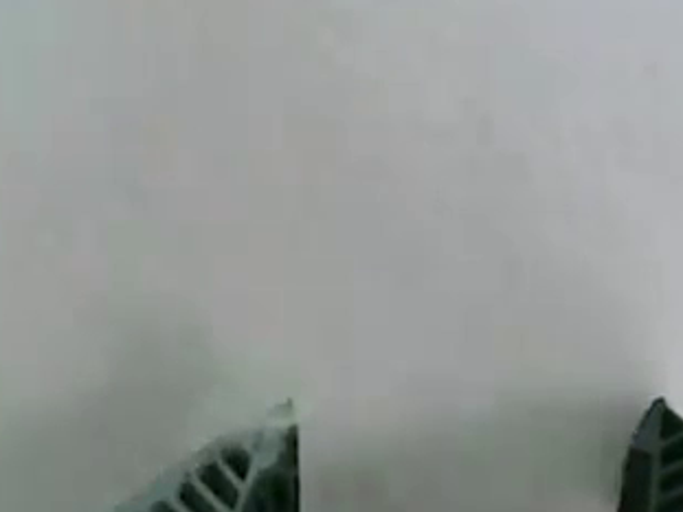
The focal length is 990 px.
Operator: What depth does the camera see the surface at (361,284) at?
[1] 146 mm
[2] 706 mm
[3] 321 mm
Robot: [1] 146 mm
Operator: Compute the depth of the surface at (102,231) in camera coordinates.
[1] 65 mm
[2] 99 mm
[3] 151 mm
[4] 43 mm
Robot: [3] 151 mm
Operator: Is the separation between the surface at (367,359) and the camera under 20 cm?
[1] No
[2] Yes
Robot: [2] Yes
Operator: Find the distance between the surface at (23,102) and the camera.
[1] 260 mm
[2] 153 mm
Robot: [2] 153 mm
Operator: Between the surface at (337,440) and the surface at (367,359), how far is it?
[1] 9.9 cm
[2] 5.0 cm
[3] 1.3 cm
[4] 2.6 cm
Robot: [3] 1.3 cm
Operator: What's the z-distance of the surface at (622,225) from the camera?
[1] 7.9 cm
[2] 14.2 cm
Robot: [2] 14.2 cm
